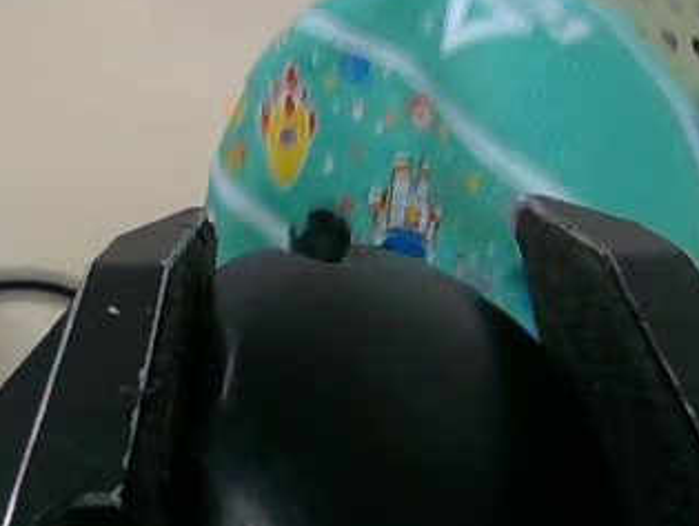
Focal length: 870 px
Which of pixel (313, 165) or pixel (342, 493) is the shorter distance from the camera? pixel (342, 493)
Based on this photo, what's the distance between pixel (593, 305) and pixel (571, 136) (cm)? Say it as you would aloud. fifteen centimetres
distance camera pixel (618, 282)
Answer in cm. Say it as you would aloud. seven centimetres
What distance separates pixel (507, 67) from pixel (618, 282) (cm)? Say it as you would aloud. sixteen centimetres
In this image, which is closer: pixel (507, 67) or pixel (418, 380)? pixel (418, 380)
